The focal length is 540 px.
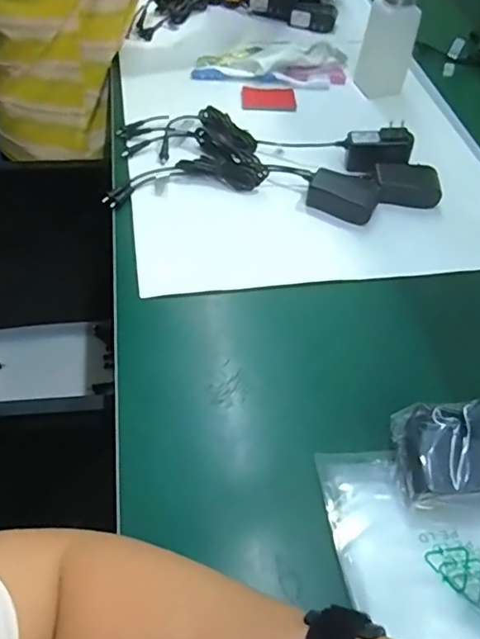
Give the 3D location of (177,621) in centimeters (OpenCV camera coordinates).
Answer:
(-3.1, 15.0, 26.2)

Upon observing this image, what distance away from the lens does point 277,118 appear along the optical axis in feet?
2.360

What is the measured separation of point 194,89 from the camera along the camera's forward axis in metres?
0.760

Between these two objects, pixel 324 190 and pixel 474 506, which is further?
pixel 324 190

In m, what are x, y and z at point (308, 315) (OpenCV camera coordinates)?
(0.064, -0.003, 0.506)

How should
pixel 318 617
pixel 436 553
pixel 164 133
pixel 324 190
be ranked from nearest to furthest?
pixel 318 617 < pixel 436 553 < pixel 324 190 < pixel 164 133

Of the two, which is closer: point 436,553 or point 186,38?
point 436,553

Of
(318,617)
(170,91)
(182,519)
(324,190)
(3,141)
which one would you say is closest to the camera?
(318,617)

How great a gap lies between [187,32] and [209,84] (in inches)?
6.59

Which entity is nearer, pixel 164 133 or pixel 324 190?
pixel 324 190

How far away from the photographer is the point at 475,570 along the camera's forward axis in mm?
342

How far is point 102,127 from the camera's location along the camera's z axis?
80.0 centimetres

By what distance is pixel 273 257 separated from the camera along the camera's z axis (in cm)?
59.0

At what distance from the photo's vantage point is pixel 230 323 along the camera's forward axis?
0.501 metres

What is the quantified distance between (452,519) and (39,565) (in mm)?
264

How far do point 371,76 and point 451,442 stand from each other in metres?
0.565

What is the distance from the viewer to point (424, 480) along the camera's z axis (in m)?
0.364

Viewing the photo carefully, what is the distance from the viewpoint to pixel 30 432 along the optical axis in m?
0.538

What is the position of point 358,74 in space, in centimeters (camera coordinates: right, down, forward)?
(16.2, -33.5, 76.3)

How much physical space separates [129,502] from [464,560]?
0.860 ft

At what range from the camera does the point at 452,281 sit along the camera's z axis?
20.88 inches

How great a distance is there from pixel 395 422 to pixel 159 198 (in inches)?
13.65

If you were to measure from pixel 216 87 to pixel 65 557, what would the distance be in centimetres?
65.2
